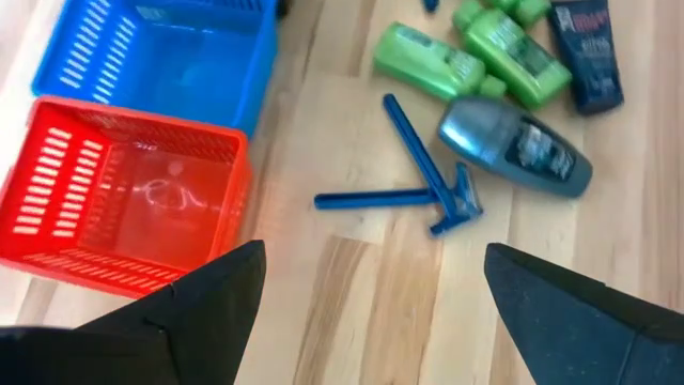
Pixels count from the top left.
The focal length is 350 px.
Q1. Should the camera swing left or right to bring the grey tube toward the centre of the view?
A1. right

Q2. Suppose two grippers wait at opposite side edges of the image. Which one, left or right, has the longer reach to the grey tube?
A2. left

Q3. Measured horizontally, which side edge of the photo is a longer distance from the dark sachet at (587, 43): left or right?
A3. left

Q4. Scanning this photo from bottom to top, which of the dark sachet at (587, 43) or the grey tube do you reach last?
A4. the dark sachet

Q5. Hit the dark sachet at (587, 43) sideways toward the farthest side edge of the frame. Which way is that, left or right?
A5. left

